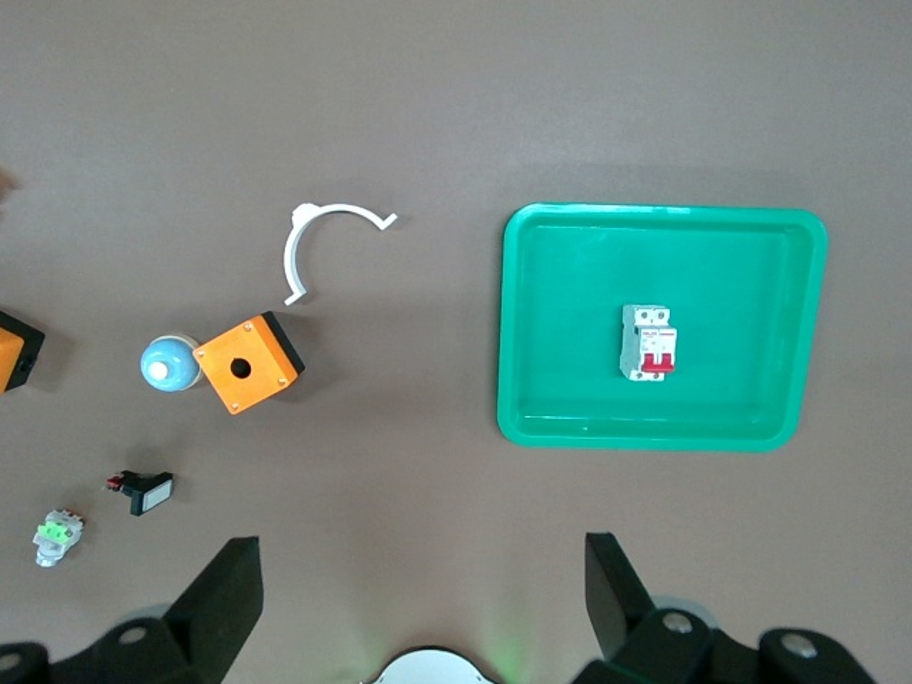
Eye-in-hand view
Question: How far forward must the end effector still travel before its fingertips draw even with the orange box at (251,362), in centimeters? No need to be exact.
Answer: 40 cm

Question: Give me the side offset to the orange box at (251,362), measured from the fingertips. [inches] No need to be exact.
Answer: left 8 in

